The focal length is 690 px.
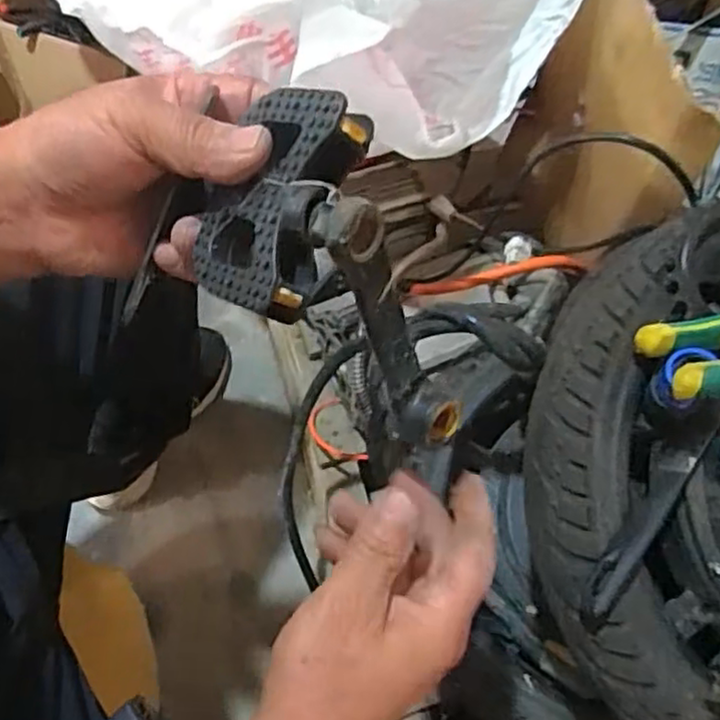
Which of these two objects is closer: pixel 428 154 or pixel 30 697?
pixel 30 697

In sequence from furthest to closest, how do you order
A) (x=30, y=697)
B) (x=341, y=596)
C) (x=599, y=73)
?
(x=599, y=73) → (x=30, y=697) → (x=341, y=596)

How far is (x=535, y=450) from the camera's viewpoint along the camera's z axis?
16.06 inches

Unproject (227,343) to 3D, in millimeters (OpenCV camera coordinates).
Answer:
(-182, -14, 903)

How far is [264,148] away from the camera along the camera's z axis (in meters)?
0.270

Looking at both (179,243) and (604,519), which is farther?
(604,519)

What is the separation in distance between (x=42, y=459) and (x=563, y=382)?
323mm

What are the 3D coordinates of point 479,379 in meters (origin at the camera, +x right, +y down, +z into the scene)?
(0.100, 0.023, 0.615)

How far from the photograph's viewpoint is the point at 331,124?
26.3 centimetres

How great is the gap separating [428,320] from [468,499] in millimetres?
158

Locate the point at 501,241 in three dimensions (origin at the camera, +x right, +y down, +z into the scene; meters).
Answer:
(0.135, -0.109, 0.722)

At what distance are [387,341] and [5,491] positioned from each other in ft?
0.884

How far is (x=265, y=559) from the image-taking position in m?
0.793

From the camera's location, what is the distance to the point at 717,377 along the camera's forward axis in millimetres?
368

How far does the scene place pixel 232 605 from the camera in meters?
0.769

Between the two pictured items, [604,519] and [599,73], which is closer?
[604,519]

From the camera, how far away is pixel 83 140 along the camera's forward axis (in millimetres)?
269

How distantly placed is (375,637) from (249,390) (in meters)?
0.642

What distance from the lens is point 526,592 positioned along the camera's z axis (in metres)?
0.536

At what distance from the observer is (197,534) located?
0.811 m

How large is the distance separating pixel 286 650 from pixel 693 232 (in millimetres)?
335

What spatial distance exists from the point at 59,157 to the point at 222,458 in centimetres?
62.0

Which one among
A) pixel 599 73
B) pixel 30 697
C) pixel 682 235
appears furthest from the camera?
pixel 599 73
